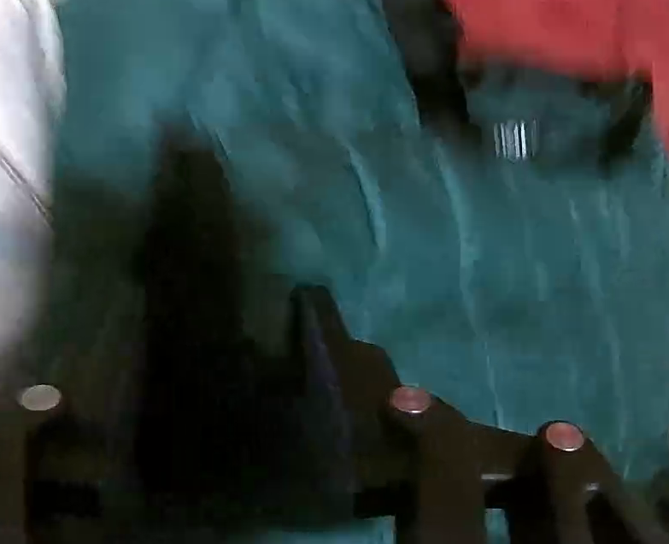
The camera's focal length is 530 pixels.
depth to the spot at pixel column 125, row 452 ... 7.4 cm
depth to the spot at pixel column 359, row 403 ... 8.7 cm
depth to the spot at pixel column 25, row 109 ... 17.0 cm
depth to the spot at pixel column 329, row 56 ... 23.8 cm
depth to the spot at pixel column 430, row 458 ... 7.4 cm
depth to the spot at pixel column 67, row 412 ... 7.4 cm
